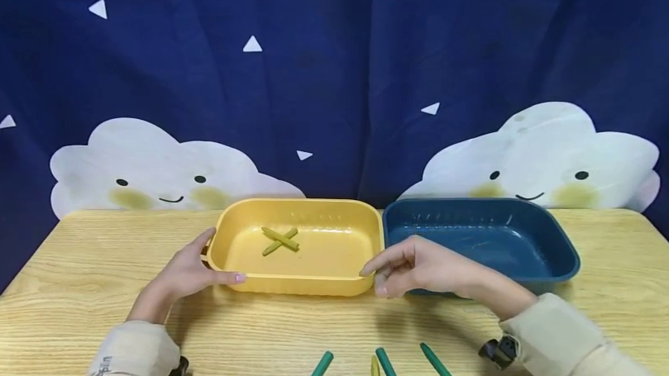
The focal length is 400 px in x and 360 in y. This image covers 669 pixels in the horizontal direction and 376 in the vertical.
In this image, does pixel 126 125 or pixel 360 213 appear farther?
pixel 360 213

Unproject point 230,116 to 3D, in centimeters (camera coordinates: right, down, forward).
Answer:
(-14.8, -11.4, 55.2)

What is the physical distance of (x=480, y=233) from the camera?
0.639 m

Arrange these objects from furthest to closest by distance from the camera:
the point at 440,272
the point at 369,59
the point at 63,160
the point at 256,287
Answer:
the point at 63,160 > the point at 256,287 > the point at 369,59 > the point at 440,272

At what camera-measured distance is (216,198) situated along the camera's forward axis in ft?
2.217

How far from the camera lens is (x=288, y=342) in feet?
1.642

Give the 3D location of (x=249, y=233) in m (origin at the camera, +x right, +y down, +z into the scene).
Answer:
(-0.137, 0.081, 0.628)

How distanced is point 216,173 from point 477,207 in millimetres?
421

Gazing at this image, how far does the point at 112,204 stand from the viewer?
68.5 centimetres

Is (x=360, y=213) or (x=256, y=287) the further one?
(x=360, y=213)

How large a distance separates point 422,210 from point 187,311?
1.260ft

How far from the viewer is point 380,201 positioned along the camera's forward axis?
2.199 ft

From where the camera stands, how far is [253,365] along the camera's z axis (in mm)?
479

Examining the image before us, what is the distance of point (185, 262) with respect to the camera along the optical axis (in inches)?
18.54

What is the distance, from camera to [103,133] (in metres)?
0.560

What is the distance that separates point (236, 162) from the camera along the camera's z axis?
614 mm

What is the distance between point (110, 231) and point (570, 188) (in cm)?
76.8

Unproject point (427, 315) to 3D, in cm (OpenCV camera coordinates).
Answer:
(12.0, 18.5, 53.2)

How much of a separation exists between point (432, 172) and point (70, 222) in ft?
2.079

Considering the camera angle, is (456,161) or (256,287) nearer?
(256,287)

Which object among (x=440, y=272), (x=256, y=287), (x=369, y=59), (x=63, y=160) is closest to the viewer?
(x=440, y=272)

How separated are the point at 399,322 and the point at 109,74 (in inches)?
20.37

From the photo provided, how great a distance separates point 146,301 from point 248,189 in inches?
11.15
